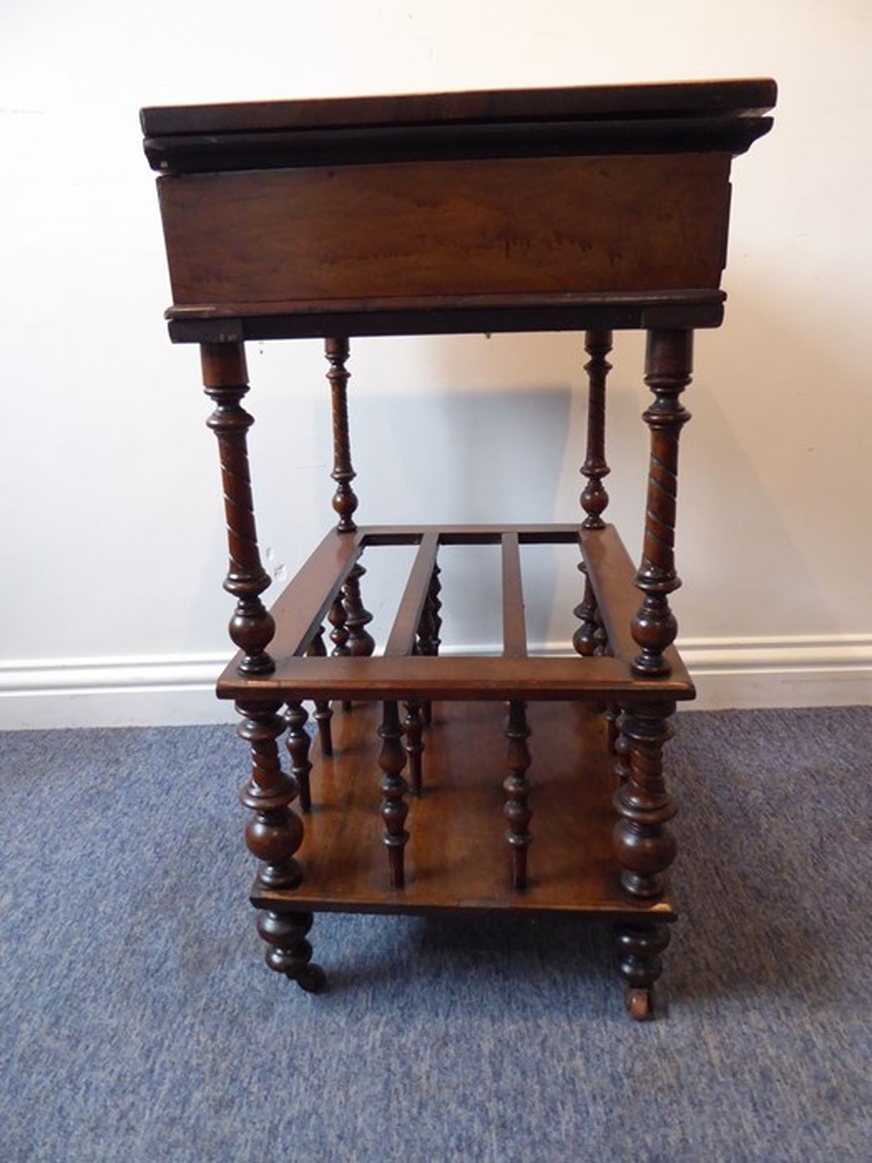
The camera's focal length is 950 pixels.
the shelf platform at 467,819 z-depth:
88 cm.
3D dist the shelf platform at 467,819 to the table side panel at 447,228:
52 cm.
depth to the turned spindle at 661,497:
69 cm.
